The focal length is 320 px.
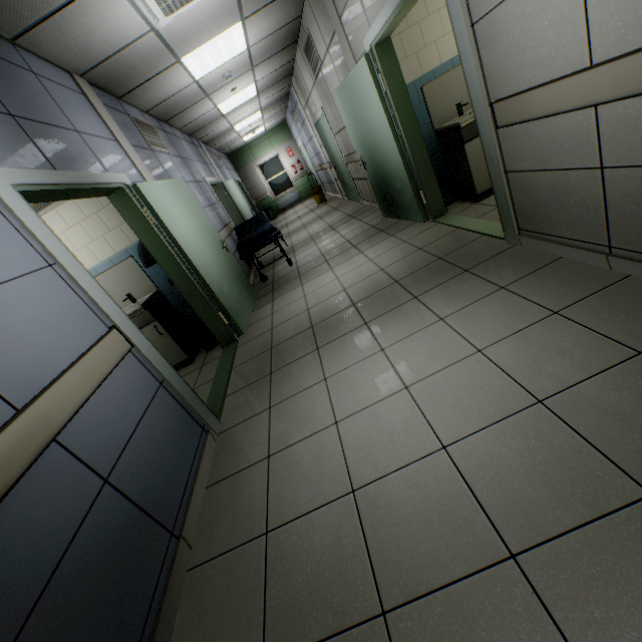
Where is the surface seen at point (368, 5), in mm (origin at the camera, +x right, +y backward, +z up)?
(468, -3152, 3098)

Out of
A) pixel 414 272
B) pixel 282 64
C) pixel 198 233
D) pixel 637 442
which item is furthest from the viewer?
pixel 282 64

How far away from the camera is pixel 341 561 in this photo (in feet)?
4.48

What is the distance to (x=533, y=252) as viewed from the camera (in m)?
2.59

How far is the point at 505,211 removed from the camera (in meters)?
2.70

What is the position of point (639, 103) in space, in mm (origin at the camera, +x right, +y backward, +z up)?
(1439, -1450, 981)

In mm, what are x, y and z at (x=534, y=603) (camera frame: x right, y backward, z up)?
(663, -999, -878)

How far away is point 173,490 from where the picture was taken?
6.23 feet

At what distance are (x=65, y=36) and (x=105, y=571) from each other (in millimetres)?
4154

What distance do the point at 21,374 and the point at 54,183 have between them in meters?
1.54

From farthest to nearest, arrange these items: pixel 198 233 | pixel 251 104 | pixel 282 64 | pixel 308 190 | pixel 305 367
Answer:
1. pixel 308 190
2. pixel 251 104
3. pixel 282 64
4. pixel 198 233
5. pixel 305 367

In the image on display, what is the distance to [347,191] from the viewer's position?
28.9 feet

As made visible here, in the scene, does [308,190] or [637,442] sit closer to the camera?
[637,442]

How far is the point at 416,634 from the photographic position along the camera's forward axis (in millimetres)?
1067

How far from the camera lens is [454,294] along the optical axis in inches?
104

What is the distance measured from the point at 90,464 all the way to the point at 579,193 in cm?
308

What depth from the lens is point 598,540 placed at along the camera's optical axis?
3.43ft

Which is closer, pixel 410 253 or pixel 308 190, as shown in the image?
pixel 410 253

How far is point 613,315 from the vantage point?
1.73 metres

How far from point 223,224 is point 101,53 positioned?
3.45m

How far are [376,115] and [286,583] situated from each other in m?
4.59

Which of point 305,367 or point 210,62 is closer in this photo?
point 305,367

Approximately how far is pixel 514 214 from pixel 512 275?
1.92ft
